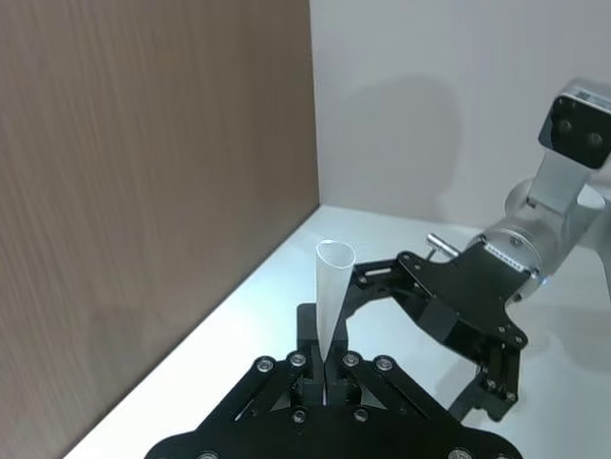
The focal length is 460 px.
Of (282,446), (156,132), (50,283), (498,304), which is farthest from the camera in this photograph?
(156,132)

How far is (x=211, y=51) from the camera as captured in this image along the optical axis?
0.527m

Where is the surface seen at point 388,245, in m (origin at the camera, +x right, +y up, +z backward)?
(0.146, -0.027, -0.808)

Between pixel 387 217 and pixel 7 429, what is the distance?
68.2 cm

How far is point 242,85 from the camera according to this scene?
60.1 cm

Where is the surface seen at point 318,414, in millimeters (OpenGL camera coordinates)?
(4, -52, -130)

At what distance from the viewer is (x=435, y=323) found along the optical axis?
0.253 metres

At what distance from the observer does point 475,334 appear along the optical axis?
0.771 ft

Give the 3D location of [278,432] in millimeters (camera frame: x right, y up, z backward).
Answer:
(-7, -55, -125)

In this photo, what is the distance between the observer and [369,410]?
130 millimetres

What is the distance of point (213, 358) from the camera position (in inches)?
22.38

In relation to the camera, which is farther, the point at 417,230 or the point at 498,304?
the point at 417,230

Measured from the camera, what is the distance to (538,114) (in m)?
0.655

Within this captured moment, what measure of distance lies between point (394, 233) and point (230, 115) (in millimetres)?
398

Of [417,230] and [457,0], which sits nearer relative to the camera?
[457,0]

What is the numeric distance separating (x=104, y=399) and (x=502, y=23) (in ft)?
2.229

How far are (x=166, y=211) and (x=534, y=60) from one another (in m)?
0.530

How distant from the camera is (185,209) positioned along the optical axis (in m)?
0.549

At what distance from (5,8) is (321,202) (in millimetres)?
684

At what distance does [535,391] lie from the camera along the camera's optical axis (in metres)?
0.514

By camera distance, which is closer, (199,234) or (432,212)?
(199,234)

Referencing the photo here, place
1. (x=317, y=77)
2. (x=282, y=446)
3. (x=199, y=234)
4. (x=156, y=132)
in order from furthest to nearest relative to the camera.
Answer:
1. (x=317, y=77)
2. (x=199, y=234)
3. (x=156, y=132)
4. (x=282, y=446)

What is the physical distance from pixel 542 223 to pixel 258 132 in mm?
443
